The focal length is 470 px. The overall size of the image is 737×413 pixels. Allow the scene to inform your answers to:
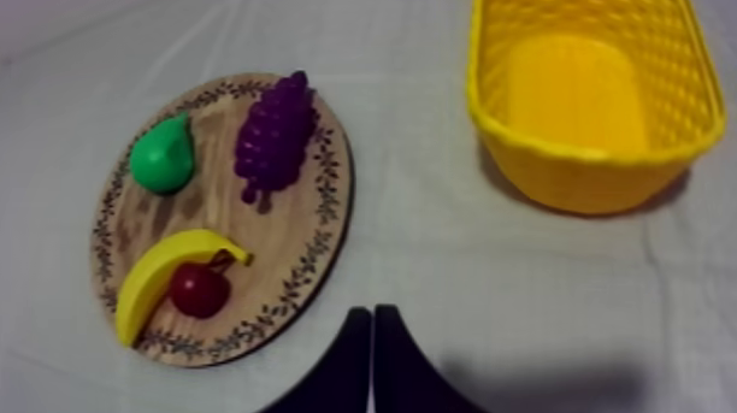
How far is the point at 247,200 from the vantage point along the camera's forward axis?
0.387 meters

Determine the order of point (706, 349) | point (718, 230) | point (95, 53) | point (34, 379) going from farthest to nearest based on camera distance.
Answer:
point (95, 53) > point (34, 379) > point (718, 230) > point (706, 349)

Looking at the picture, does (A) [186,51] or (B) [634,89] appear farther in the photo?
(A) [186,51]

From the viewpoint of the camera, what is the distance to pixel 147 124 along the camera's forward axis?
506 millimetres

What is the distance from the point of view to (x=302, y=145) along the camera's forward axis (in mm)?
415

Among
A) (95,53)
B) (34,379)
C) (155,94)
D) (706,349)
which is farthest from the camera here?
(95,53)

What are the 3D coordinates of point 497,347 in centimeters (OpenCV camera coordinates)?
(9.4, 10.3, 32.3)

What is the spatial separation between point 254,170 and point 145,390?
0.758 feet

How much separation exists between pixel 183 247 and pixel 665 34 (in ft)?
1.517

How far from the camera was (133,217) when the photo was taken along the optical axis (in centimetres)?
46.1

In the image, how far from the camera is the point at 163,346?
38.2 centimetres

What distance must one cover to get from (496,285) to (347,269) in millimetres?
120

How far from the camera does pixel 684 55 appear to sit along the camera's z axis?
0.299m

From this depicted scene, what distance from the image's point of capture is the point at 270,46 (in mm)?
515

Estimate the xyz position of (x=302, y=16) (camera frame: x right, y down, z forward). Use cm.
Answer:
(-8.0, -22.7, 52.4)

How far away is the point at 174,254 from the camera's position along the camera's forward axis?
1.273ft

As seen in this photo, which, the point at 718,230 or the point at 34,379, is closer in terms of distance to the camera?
the point at 718,230

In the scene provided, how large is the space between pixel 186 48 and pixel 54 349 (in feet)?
1.337

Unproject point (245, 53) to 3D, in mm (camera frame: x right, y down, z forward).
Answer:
(-147, -181, 522)

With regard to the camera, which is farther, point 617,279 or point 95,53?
point 95,53

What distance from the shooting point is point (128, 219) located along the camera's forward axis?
46.1 centimetres

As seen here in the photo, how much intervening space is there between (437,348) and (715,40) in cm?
43.5

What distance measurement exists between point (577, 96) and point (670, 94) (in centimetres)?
9.0
